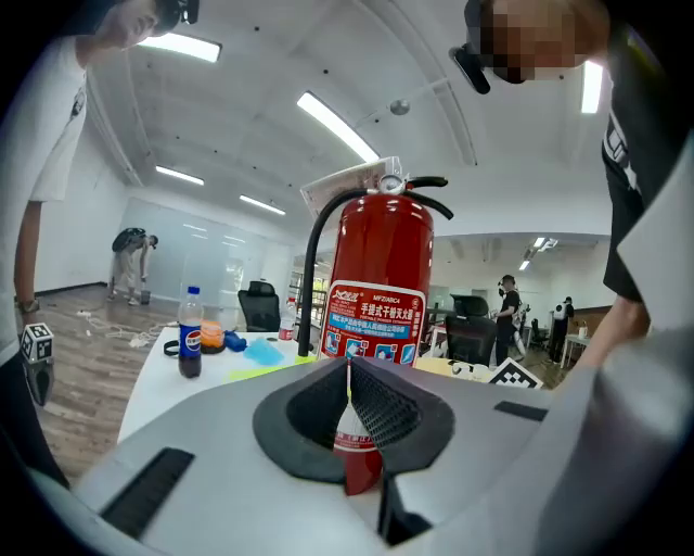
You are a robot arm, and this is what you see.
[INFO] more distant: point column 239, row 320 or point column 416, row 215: point column 239, row 320
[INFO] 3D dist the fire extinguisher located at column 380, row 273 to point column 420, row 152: 3.5 m
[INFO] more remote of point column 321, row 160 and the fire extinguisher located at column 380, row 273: point column 321, row 160
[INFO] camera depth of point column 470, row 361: 1.0 m
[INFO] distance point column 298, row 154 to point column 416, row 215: 4.1 m
